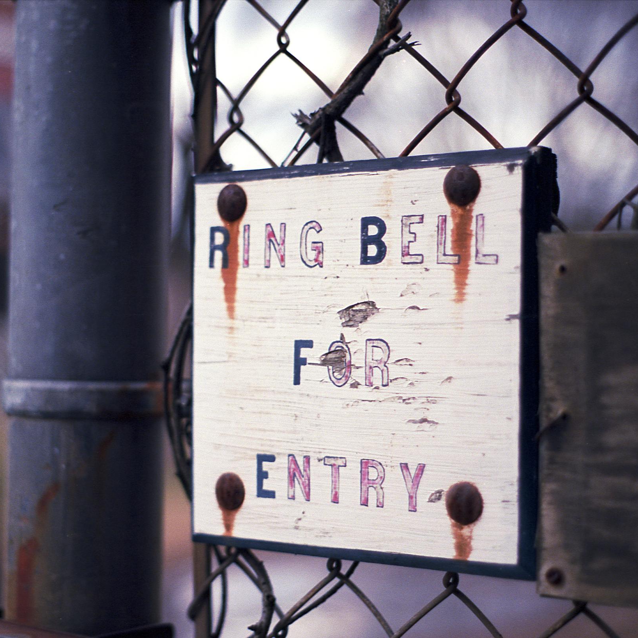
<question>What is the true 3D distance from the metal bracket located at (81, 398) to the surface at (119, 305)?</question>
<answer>Approx. 0.060 m</answer>
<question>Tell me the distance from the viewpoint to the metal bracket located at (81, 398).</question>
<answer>Approx. 0.785 m</answer>
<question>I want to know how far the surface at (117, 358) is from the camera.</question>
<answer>Approx. 0.796 m</answer>
